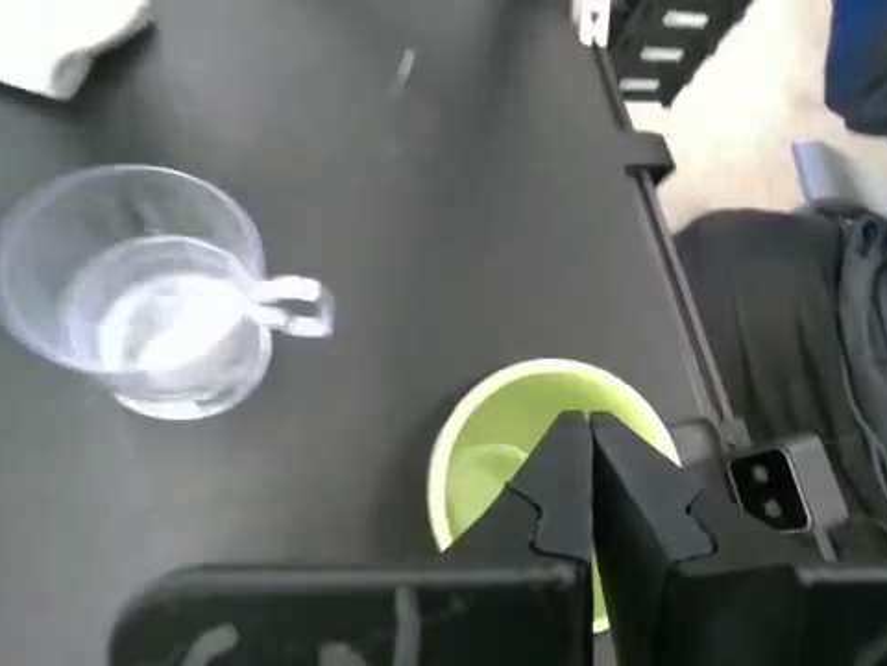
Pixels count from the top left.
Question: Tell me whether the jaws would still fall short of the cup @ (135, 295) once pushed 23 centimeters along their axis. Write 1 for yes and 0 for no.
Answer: 0

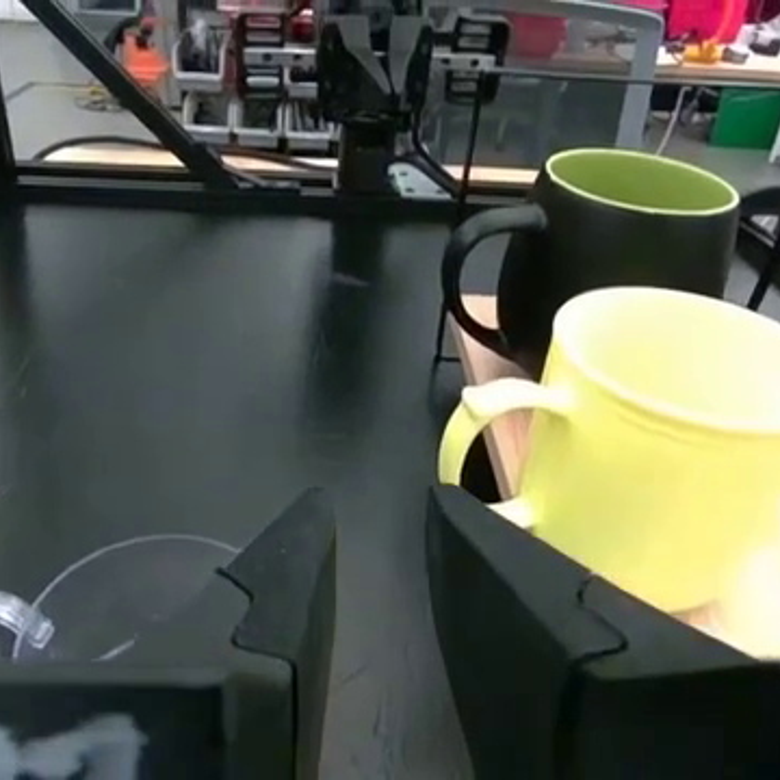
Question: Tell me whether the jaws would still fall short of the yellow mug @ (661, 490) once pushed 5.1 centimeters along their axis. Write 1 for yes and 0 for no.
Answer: 1

